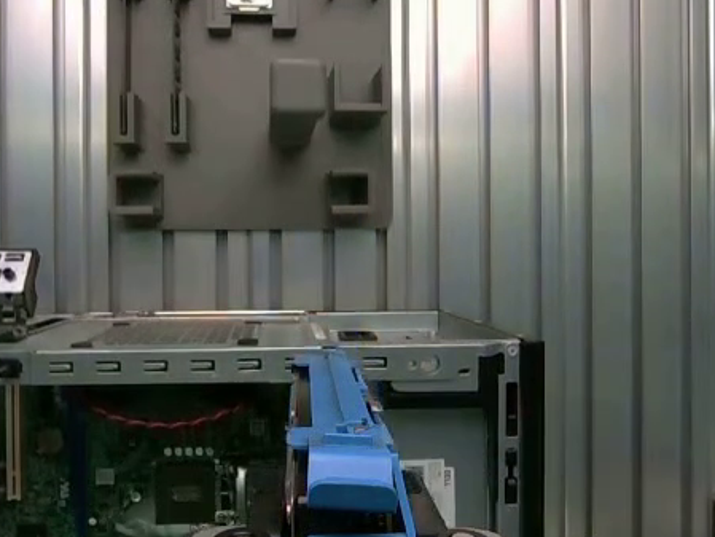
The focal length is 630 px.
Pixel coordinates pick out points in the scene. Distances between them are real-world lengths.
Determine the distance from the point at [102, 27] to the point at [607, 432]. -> approximately 49.2 cm
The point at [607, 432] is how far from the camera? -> approximately 50.6 cm
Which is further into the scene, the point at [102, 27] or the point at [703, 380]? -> the point at [703, 380]
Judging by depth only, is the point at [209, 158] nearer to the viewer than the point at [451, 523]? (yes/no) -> no
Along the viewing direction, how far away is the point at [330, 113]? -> approximately 44.9 cm
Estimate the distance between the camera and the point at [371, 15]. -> approximately 46.6 cm
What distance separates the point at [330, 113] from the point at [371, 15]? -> approximately 8.5 cm
